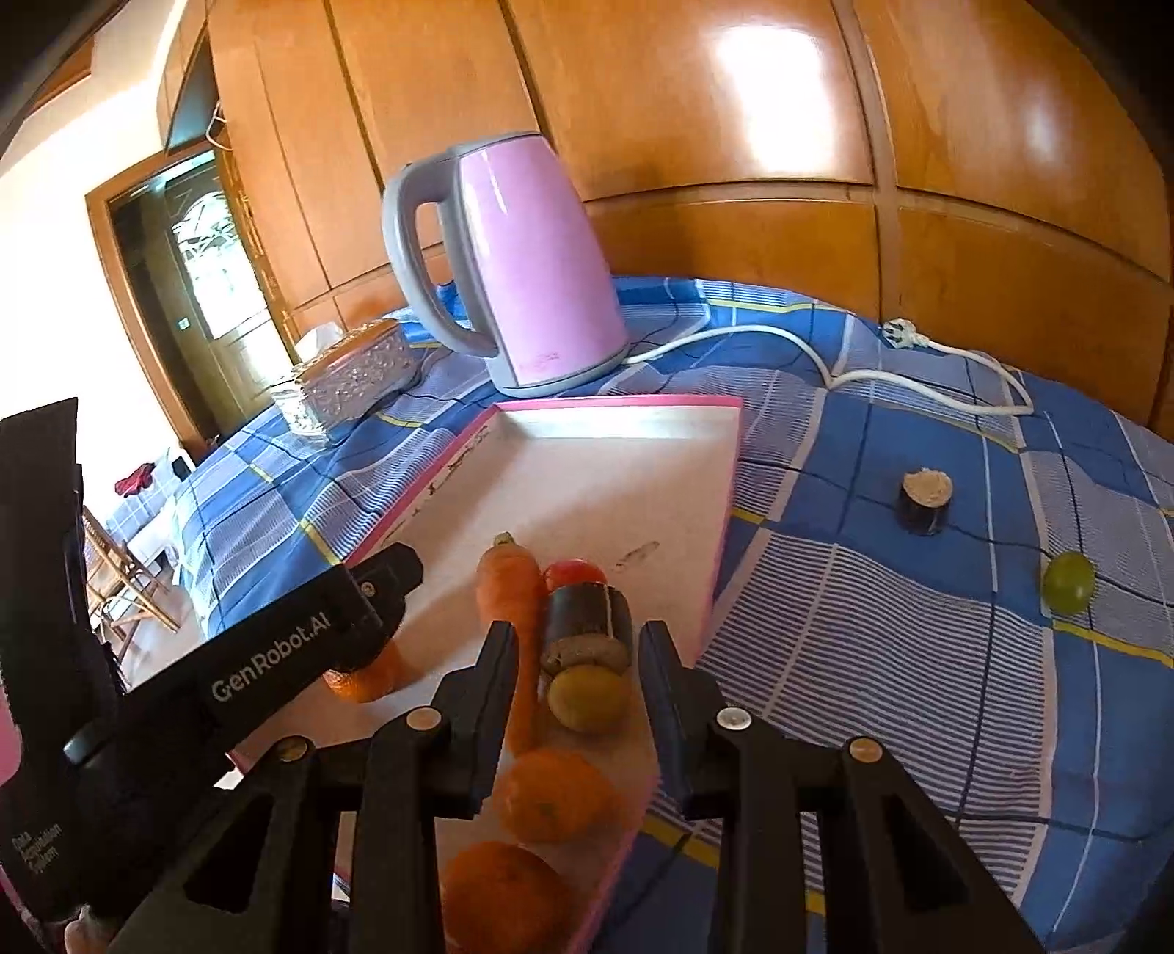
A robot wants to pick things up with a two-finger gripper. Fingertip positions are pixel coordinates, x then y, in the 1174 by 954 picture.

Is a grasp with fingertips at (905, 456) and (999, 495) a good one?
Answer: No

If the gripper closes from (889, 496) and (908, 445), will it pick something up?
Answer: No

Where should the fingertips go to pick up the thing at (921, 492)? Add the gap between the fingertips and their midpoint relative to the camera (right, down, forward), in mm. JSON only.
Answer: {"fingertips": [[880, 492], [959, 526]], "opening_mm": 53, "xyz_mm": [189, -2, 196]}

